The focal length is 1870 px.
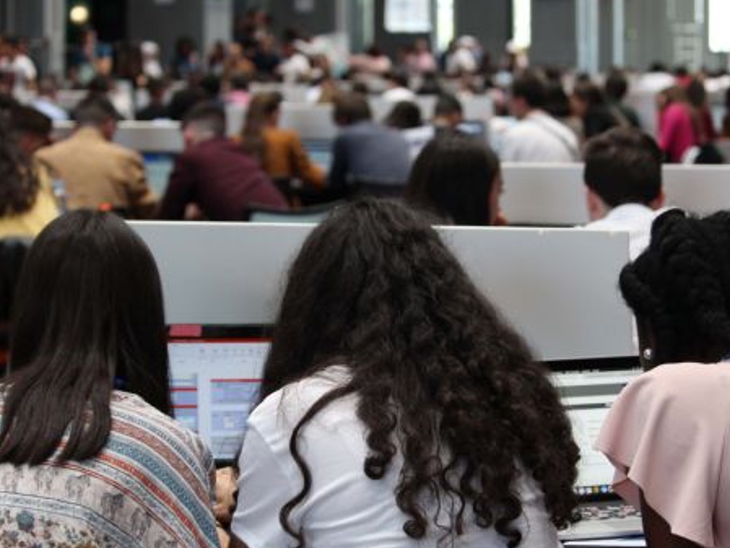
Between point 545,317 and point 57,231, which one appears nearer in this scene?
point 57,231

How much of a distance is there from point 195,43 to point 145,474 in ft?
93.2

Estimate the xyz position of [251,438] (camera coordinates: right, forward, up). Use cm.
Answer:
(-17, 279, -25)

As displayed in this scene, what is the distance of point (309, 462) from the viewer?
2.74m

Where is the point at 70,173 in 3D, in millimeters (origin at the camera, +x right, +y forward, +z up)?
(-1402, 8911, 480)

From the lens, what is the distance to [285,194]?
11.0m

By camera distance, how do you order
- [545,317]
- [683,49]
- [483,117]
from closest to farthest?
1. [545,317]
2. [483,117]
3. [683,49]

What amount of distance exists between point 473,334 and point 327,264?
0.84 ft

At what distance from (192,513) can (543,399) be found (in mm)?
569

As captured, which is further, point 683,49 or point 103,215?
point 683,49

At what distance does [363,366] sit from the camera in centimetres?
281

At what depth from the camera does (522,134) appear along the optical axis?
9.93 m

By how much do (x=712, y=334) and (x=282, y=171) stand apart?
28.0 ft

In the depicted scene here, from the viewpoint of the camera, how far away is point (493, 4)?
3634 centimetres

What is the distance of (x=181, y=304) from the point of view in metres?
3.70

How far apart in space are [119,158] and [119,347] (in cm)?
616

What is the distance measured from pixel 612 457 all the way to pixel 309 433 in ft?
1.63

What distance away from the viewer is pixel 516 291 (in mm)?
3697

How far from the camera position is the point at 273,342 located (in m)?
3.00

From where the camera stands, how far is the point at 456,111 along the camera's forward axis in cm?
1239

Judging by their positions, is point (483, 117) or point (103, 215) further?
point (483, 117)

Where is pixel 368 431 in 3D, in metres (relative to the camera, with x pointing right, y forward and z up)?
(0.00, 2.73, -0.23)

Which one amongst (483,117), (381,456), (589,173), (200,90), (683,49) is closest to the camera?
(381,456)
